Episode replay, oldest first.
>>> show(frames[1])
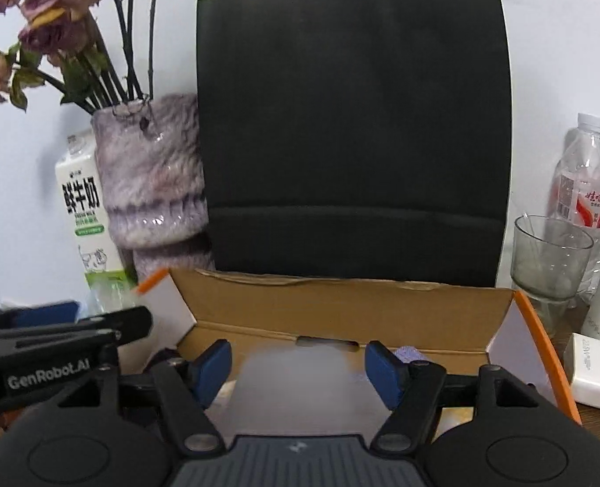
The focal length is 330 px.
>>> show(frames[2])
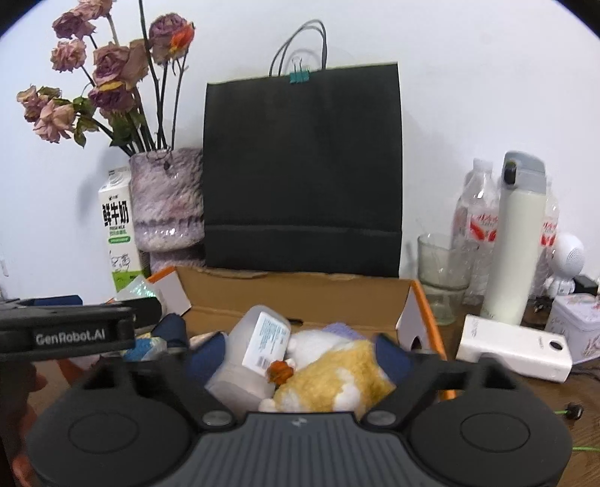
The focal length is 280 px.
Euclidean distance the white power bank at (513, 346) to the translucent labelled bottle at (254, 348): 0.271 meters
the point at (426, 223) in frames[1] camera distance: 0.243 meters
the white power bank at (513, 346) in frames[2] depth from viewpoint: 0.232 meters
